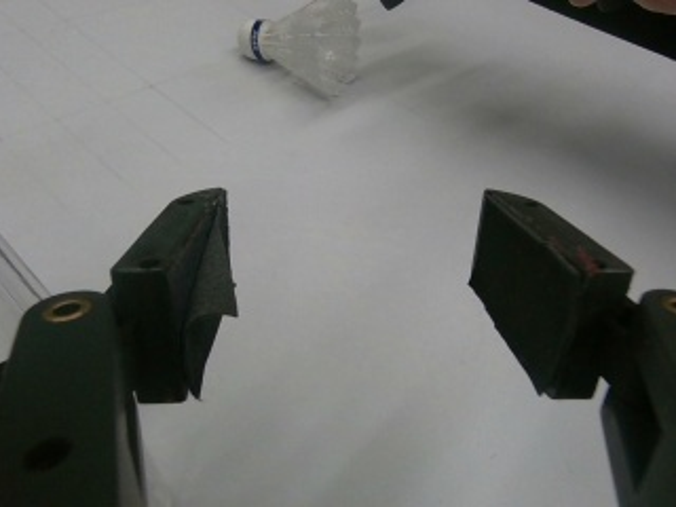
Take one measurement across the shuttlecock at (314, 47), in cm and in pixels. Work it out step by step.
Actual size ≈ 8.0 cm
Endpoints: (239, 47), (358, 47)
Size in pixels = 358 - 239 = 119 px
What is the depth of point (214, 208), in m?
0.10
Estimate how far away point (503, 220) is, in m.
0.10
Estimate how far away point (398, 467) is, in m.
0.16
